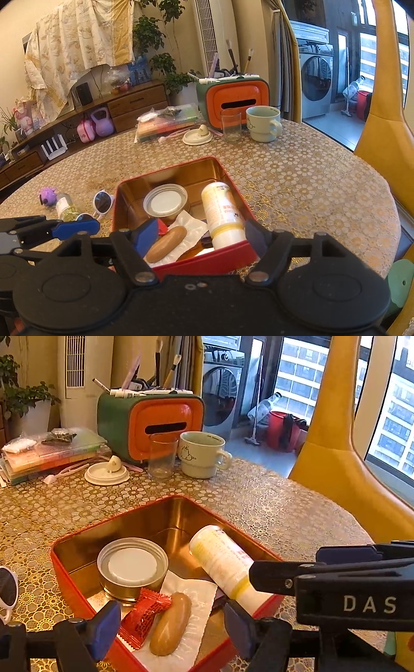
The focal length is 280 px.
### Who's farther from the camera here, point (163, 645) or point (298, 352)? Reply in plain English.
Between point (163, 645) and point (298, 352), the greater distance from the camera belongs to point (298, 352).

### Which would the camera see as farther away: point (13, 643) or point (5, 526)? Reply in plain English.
Between point (5, 526) and point (13, 643), the one that lies farther from the camera is point (5, 526).

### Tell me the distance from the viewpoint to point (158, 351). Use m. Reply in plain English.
The depth of point (158, 351) is 1.395 m.

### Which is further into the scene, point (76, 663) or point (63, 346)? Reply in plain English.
As for point (76, 663) and point (63, 346), the farther away is point (63, 346).

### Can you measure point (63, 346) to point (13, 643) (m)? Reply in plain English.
A straight line from point (63, 346) to point (13, 643) would be 1.765 m long.

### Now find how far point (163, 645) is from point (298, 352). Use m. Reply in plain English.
The actual distance between point (298, 352) and point (163, 645) is close to 3.037 m.

